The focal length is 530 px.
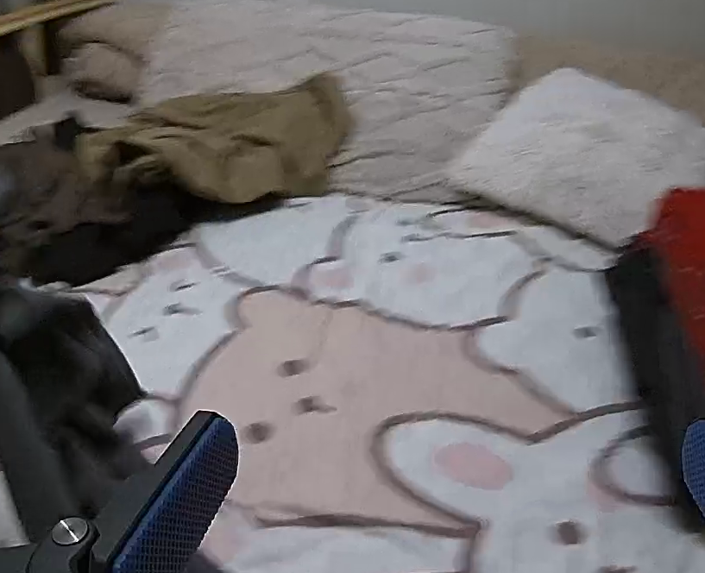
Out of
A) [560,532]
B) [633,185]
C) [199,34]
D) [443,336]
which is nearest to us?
[560,532]

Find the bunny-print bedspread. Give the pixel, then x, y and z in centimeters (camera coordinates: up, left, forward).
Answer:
(458, 448), at (-13.8, -8.6, 43.1)

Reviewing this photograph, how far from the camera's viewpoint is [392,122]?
83.2 centimetres

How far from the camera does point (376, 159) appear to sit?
83.1 cm

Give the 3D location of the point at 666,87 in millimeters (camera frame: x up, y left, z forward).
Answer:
(404, -617, 879)

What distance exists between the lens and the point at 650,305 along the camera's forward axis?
1.364 feet

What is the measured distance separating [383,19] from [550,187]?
0.478m

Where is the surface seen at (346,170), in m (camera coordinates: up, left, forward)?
(0.185, 0.013, 0.845)

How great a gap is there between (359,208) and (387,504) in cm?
50.7

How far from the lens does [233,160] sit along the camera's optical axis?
31.13 inches

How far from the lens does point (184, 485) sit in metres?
0.093

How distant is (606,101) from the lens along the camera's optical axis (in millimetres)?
714

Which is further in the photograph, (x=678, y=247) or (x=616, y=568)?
(x=678, y=247)

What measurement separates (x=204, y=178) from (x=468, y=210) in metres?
0.397

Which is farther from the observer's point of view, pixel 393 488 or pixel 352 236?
pixel 352 236

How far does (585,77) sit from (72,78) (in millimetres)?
1048

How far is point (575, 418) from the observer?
1.452ft

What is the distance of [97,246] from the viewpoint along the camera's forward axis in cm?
67.4
